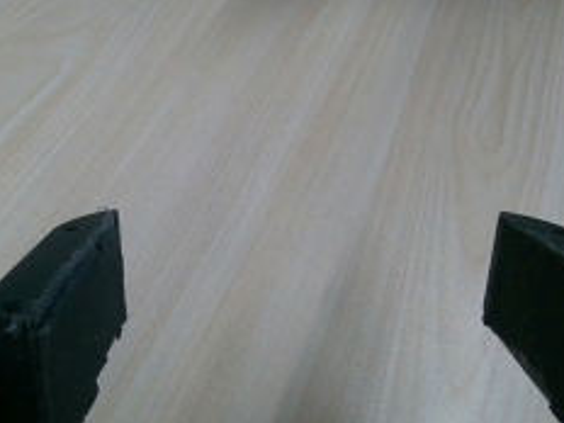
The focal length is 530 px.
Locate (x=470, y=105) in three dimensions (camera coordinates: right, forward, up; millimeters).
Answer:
(75, 213, 42)

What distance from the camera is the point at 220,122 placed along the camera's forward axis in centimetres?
19.0

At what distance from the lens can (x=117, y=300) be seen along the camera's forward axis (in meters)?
0.095

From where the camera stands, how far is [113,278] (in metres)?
0.093

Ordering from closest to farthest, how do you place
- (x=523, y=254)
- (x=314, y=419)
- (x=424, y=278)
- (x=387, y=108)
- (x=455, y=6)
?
(x=523, y=254) → (x=314, y=419) → (x=424, y=278) → (x=387, y=108) → (x=455, y=6)

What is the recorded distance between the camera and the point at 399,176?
0.187 m

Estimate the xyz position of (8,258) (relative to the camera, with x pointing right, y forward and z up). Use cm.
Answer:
(-7.9, 14.8, -1.4)

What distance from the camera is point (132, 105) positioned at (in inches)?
7.44

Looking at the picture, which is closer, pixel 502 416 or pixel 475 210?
pixel 502 416

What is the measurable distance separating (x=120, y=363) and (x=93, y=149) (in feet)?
0.246

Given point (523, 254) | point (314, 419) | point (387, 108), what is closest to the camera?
point (523, 254)

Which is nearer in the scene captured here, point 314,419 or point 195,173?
point 314,419

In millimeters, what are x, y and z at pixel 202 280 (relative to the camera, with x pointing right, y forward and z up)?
(-23, 153, -20)

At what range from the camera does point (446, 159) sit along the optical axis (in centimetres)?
19.5

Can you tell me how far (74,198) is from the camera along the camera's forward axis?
16.3cm

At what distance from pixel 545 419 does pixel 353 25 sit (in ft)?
0.556

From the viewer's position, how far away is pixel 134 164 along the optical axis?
0.571 feet

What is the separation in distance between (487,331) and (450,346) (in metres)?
0.013

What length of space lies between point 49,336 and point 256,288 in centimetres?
9.1

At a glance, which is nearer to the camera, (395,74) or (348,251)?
(348,251)

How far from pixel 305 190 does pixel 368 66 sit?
72 millimetres

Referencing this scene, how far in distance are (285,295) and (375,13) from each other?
0.490 feet

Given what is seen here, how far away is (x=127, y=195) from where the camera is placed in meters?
0.167
